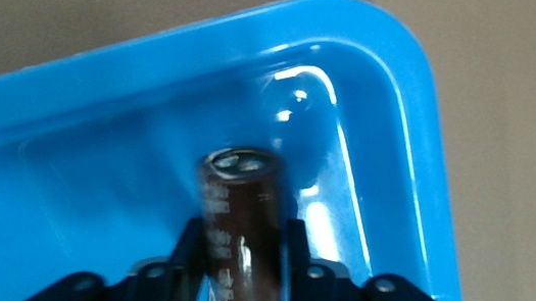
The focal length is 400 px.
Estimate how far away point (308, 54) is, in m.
0.125
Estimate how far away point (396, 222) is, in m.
0.142
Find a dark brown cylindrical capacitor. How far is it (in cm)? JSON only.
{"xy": [239, 177], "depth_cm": 13.1}
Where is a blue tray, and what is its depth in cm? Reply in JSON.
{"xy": [70, 154], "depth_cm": 14.1}
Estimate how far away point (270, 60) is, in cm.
11.8
